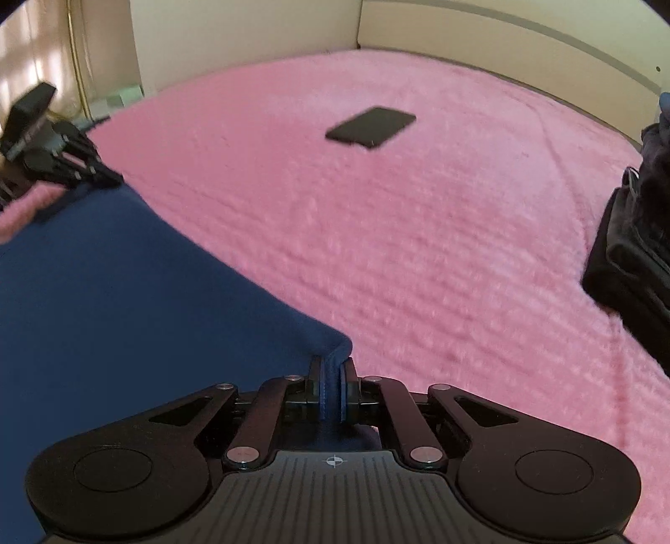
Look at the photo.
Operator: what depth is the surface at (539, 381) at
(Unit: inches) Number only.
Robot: 6.5
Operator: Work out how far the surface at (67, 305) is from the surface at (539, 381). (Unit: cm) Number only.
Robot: 34.0
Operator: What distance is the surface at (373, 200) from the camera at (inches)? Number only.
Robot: 11.2
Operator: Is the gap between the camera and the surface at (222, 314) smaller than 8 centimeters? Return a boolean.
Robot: False
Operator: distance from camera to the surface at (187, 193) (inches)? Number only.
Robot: 11.7
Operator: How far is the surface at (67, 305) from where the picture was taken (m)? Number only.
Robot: 0.174
